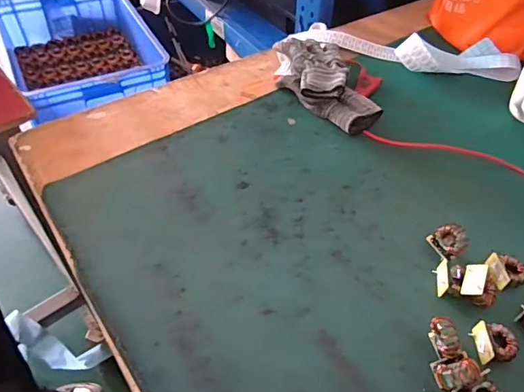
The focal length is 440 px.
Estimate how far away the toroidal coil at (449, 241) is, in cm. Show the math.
Edges: (438, 226), (461, 255)
Real size ~ 4.1 cm
Size in pixels = sqrt((461 - 438)**2 + (255 - 226)**2) = 37 px
Distance = focal length * real size / size in pixels = 440 * 4.1 / 37 = 48.8 cm
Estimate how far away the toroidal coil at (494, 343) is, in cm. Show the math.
Edges: (473, 343), (518, 343)
Real size ~ 4.3 cm
Size in pixels = 518 - 473 = 45 px
Distance = focal length * real size / size in pixels = 440 * 4.3 / 45 = 42.0 cm
